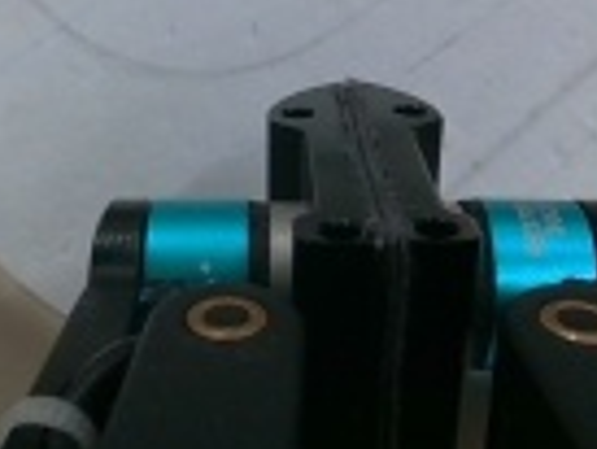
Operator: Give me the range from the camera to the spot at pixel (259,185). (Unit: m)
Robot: Close to 0.117m.
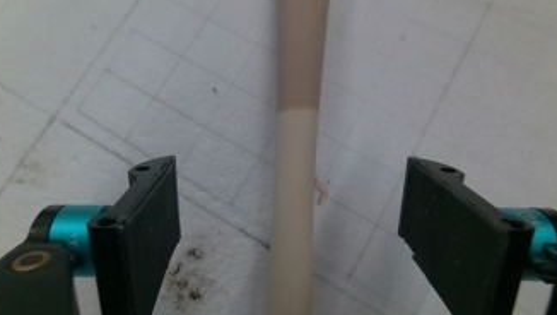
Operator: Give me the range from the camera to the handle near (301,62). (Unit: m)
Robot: Close to 0.145m.
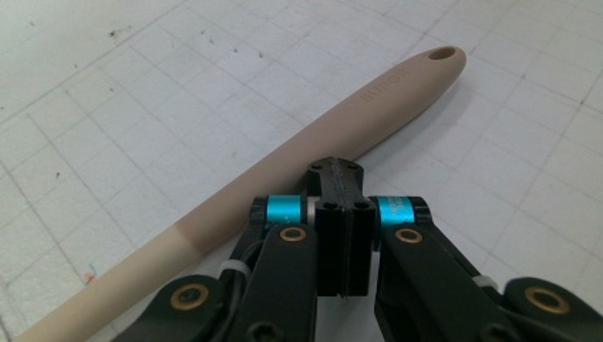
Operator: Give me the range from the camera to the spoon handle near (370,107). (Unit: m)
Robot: Close to 0.103m.
